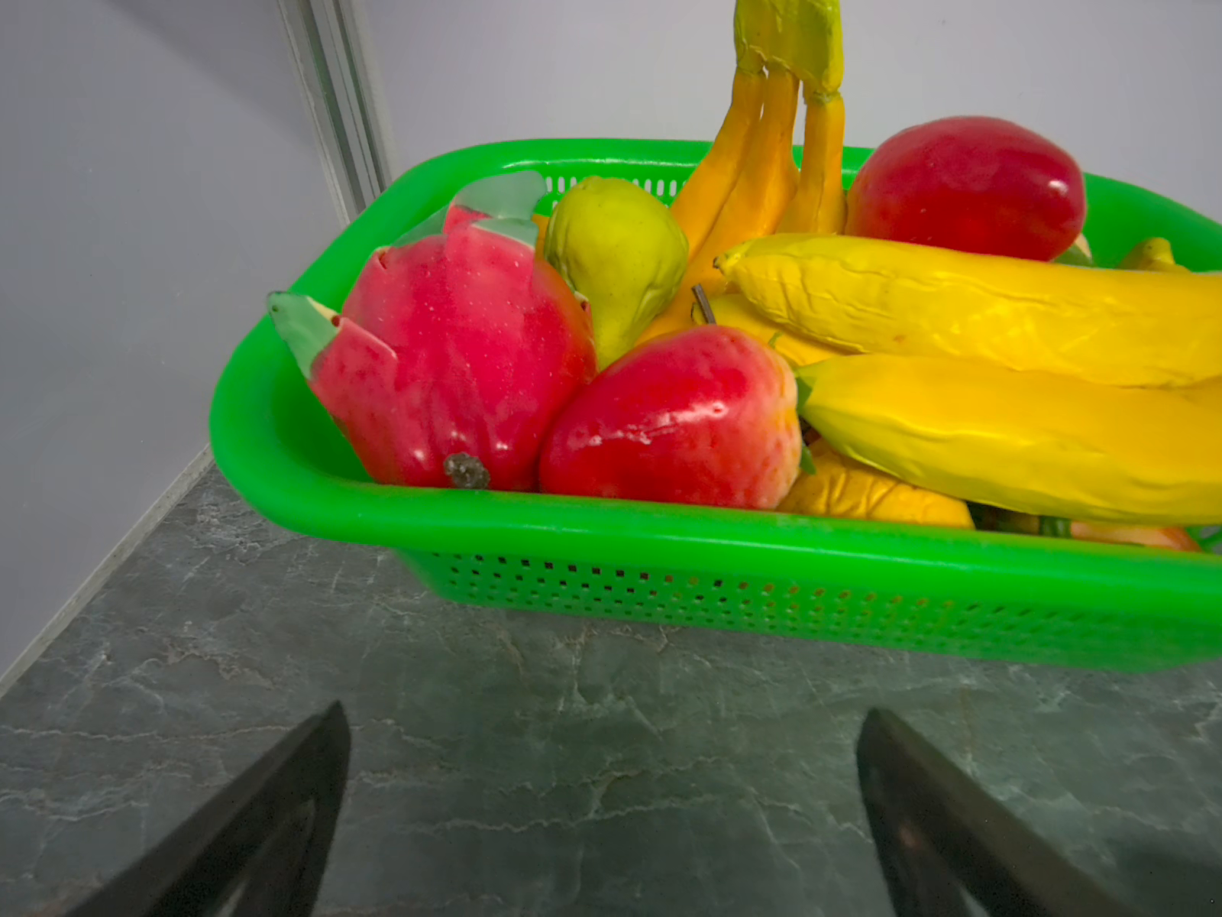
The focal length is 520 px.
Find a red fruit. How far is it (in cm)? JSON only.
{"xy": [964, 183], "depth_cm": 16.7}
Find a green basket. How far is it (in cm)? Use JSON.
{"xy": [970, 594], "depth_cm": 11.5}
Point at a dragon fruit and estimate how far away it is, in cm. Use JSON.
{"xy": [450, 361], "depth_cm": 13.9}
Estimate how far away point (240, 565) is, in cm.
22.5
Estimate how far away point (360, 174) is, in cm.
41.0
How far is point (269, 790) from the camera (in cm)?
7.4
